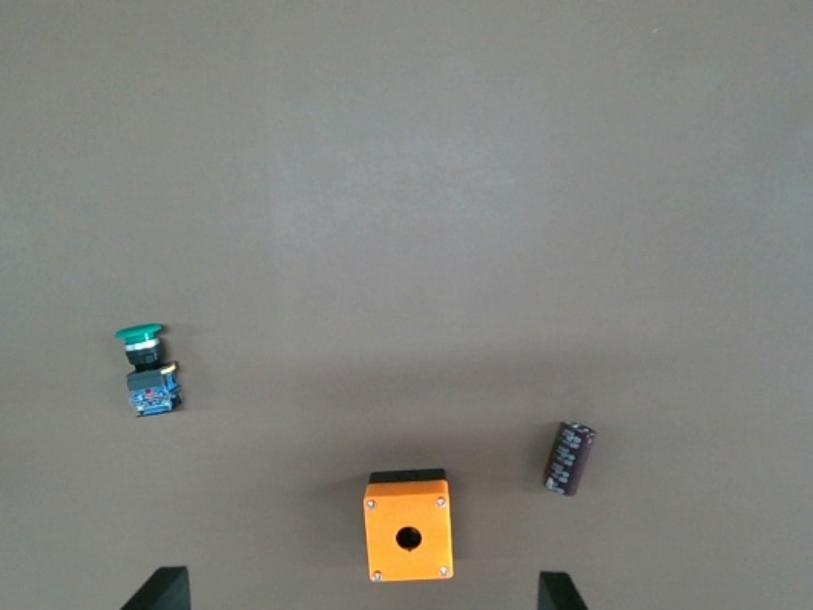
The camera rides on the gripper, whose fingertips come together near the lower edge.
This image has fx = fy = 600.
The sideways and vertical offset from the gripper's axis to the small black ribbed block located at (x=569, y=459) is 15.5 centimeters right and 6.0 centimeters down.
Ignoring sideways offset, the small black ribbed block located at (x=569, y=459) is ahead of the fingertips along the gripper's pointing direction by 35.1 centimeters.
